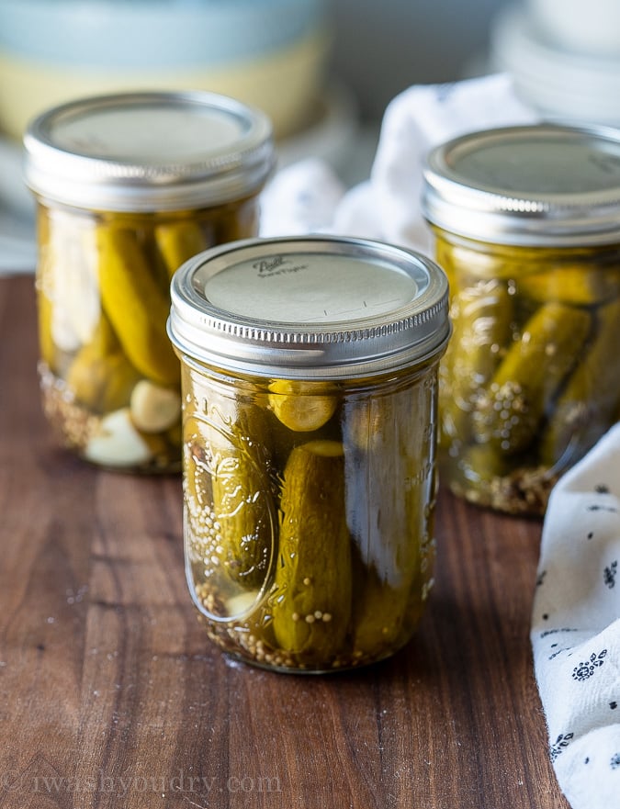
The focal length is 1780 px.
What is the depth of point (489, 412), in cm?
68.0
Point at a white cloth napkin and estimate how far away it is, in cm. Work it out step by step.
Position in the image: (390, 164)
Opposite edges: (261, 233), (509, 87)
Apparent span = √((509 − 261)² + (233 − 87)²) = 288 px
Actual span ≈ 12.7 cm
Depth = focal length × actual span ÷ apparent span = 1780 × 12.7 ÷ 288 = 78.5 cm
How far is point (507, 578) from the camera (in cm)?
66.2
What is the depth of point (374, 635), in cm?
59.5
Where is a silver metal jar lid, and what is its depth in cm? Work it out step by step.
Position in the image: (309, 308)
Opposite edges: (174, 308), (446, 308)
Apparent span = 446 − 174 = 272 px
Actual span ≈ 8.8 cm
Depth = focal length × actual span ÷ apparent span = 1780 × 8.8 ÷ 272 = 57.6 cm
